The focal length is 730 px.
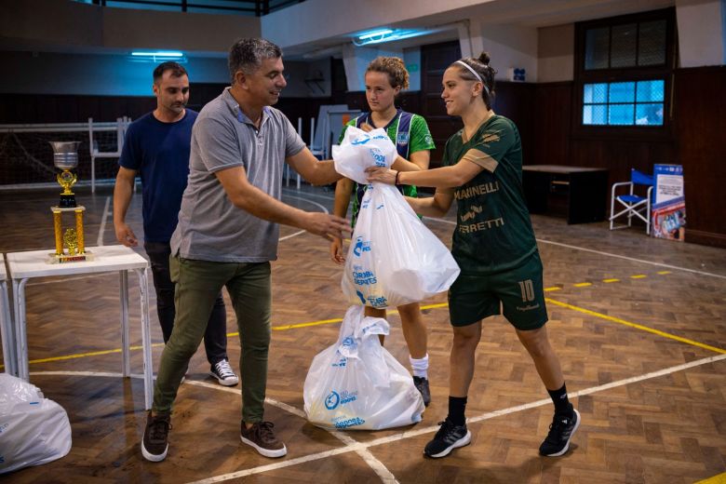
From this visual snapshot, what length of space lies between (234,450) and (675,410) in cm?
224

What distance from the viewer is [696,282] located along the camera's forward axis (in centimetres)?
690

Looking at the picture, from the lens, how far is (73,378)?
4297 millimetres

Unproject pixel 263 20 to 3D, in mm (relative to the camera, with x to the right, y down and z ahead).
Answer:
(-2428, -5415, 17969)

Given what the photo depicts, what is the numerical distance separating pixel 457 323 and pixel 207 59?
17988 millimetres

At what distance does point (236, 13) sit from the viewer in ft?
63.9

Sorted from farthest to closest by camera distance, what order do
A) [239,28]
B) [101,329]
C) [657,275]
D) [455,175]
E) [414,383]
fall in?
1. [239,28]
2. [657,275]
3. [101,329]
4. [414,383]
5. [455,175]

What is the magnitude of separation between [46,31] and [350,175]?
14.0m

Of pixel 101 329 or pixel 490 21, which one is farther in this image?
pixel 490 21

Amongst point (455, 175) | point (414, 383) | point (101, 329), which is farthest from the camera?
point (101, 329)

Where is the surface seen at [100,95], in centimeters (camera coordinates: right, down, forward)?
(-661, -370, 1850)

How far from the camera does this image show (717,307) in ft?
19.5

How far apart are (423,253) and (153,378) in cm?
194

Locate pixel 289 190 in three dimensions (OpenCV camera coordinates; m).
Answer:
(-1.60, -1.12, 15.88)

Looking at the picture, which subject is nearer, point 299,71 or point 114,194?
point 114,194

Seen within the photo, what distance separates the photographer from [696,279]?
23.0 ft

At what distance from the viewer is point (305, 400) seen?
11.8 feet

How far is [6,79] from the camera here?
17266mm

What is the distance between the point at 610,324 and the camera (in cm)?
545

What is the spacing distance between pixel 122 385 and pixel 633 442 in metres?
2.73

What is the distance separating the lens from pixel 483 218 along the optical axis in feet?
10.0

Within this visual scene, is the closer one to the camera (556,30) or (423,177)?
(423,177)

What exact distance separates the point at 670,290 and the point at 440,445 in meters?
4.11
